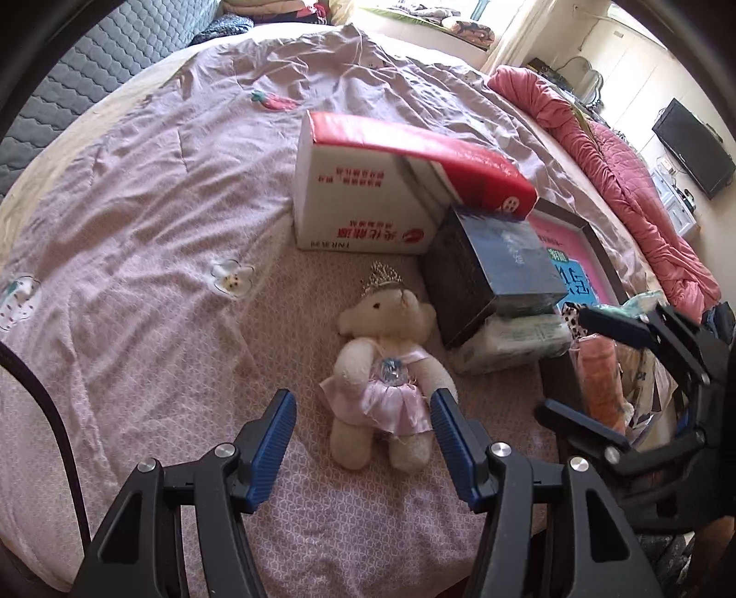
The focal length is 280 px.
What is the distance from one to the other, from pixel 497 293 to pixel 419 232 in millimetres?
78

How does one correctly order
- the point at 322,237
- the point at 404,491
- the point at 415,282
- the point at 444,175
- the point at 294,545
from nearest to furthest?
the point at 294,545
the point at 404,491
the point at 444,175
the point at 322,237
the point at 415,282

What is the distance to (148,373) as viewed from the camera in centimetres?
11.9

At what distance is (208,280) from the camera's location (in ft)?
0.505

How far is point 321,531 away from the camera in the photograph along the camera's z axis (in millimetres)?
113

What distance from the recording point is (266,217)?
19.5 cm

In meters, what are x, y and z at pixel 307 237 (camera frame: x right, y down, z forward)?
(-0.038, -0.056, 0.179)

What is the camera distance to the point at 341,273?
19.0 centimetres

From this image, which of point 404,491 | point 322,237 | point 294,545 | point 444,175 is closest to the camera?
point 294,545

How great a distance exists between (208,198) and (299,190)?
0.082 metres

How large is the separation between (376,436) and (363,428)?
0.040 ft

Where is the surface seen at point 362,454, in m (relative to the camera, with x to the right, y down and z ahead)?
(-0.002, 0.066, 0.130)

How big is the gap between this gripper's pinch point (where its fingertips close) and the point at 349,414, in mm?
12

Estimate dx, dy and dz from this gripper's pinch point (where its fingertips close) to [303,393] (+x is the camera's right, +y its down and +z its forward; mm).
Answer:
(-33, 4, 17)

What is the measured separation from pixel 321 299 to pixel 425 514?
0.144m

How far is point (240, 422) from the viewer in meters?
0.128

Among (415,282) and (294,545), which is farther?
(415,282)

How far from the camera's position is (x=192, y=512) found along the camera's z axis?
97 mm

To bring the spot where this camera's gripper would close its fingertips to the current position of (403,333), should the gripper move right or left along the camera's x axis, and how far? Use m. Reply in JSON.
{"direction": "right", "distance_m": 0.020}

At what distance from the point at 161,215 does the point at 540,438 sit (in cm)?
33.6

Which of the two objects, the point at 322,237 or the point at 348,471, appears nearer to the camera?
the point at 348,471

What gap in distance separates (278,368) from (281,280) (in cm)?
5.7

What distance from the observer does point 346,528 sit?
0.382ft

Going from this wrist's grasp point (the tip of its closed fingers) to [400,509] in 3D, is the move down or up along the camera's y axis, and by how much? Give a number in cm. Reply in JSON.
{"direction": "down", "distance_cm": 6.7}

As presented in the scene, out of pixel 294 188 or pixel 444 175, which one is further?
pixel 294 188

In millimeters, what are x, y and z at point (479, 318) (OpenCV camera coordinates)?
(67, -2, 157)

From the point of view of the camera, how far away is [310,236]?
0.179m
